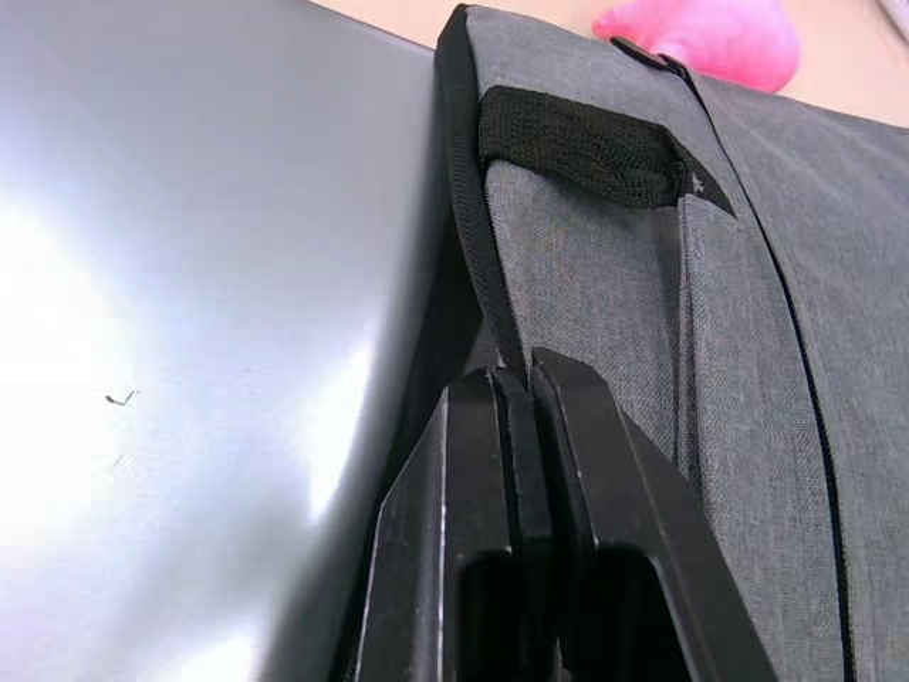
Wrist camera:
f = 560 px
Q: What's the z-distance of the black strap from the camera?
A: 129 mm
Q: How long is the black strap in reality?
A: 50 mm
